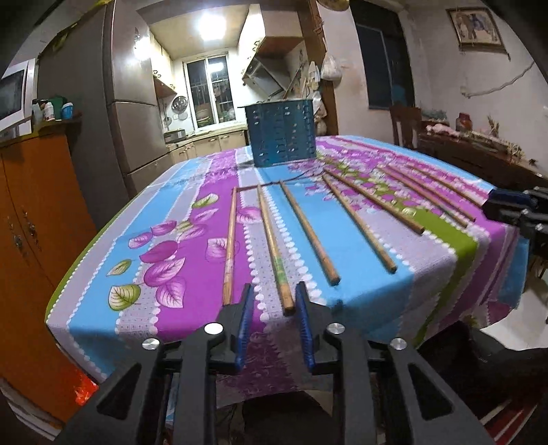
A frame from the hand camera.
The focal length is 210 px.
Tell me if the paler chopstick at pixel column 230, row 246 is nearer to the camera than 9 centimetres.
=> No.
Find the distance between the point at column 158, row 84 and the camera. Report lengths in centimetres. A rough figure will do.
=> It's roughly 185 centimetres from the lens.
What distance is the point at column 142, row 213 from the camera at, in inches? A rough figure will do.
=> I'd estimate 13 inches.
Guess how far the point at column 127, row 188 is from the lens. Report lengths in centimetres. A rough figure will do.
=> Roughly 78 centimetres.
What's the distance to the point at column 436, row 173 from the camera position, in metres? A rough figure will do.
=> About 0.32 metres.
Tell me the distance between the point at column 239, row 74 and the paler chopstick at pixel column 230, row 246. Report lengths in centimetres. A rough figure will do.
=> It comes to 388 centimetres.
